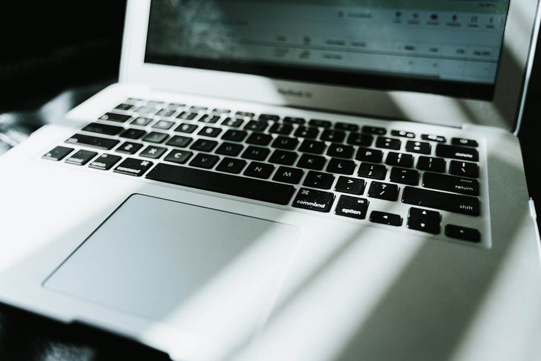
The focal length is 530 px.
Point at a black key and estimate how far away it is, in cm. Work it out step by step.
Location: (223, 183)
Opposite edges: (150, 171), (291, 195)
Size in the image = √((291 - 150)² + (195 - 171)²) = 143 px
Physical size ≈ 8.1 cm
Distance from the camera = focal length × physical size / size in the image = 530 × 8.1 / 143 = 30.0 cm
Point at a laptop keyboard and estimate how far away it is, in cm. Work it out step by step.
Location: (289, 160)
Opposite edges: (45, 153), (477, 189)
Size in the image = √((477 - 45)² + (189 - 153)²) = 433 px
Physical size ≈ 26.0 cm
Distance from the camera = focal length × physical size / size in the image = 530 × 26.0 / 433 = 31.8 cm
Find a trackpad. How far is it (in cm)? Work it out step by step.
Location: (183, 266)
Opposite edges: (64, 263), (284, 268)
Size in the image = √((284 - 64)² + (268 - 263)²) = 220 px
Physical size ≈ 10.4 cm
Distance from the camera = focal length × physical size / size in the image = 530 × 10.4 / 220 = 25.1 cm
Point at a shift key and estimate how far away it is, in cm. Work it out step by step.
Location: (441, 201)
Opposite edges: (402, 194), (479, 207)
Size in the image = √((479 - 402)² + (207 - 194)²) = 78 px
Physical size ≈ 4.1 cm
Distance from the camera = focal length × physical size / size in the image = 530 × 4.1 / 78 = 27.9 cm
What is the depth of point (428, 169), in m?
0.30
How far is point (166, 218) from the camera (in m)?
0.28
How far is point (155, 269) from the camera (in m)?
0.25
